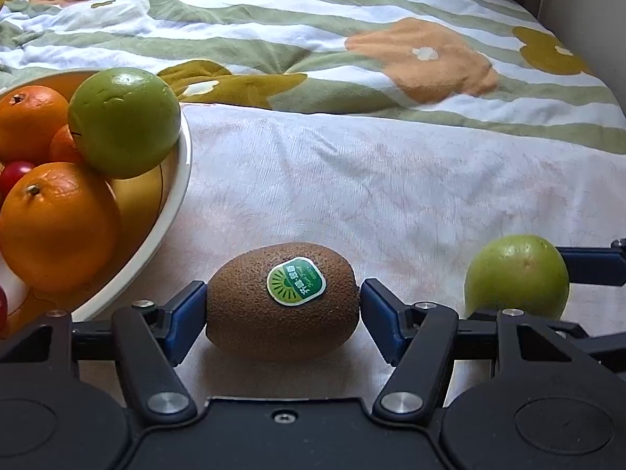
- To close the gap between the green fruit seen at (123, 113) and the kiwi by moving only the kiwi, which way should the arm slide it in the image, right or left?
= left
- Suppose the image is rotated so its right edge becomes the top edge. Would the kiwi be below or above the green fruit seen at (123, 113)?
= above
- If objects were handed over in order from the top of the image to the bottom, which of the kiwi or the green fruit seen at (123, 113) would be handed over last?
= the kiwi
